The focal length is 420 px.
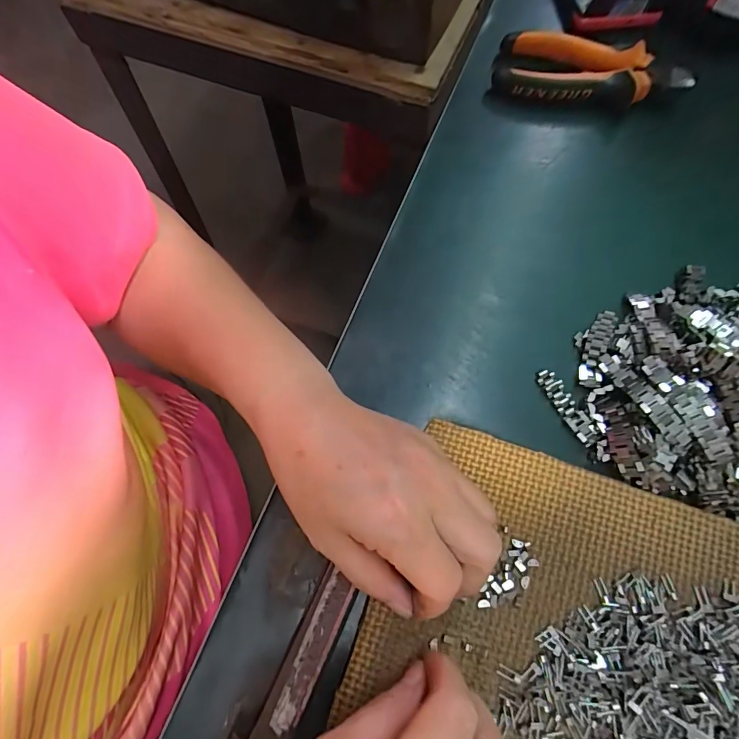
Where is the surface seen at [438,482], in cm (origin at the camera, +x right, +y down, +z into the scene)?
(3.2, 5.3, 19.6)

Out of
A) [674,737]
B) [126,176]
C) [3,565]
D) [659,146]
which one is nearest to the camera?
[3,565]

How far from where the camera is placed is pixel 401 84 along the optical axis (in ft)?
1.21

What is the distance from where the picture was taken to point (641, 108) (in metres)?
0.33

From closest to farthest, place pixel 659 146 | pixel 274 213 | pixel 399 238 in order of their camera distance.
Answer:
pixel 399 238 → pixel 659 146 → pixel 274 213

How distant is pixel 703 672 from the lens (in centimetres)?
20.9

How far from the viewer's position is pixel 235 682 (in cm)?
22.4

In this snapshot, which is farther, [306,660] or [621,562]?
[621,562]

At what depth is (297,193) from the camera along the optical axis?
1133 millimetres

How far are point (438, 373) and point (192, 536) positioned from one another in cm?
20.9

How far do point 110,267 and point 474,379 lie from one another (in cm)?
22.8

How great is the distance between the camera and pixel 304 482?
19.5cm

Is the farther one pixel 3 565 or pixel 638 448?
pixel 638 448

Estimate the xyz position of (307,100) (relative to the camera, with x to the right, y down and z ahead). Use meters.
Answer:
(-0.062, -0.268, 0.417)

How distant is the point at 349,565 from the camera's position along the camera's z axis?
20.5cm

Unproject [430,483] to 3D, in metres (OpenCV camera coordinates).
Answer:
(0.028, 0.053, 0.193)

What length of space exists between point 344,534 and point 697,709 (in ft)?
0.64

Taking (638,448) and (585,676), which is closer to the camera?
(585,676)

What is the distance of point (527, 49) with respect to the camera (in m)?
0.35

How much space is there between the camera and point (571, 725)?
0.685 feet

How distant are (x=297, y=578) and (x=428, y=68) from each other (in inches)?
16.38

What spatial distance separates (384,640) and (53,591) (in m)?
0.15

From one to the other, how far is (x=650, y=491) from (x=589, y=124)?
0.925ft
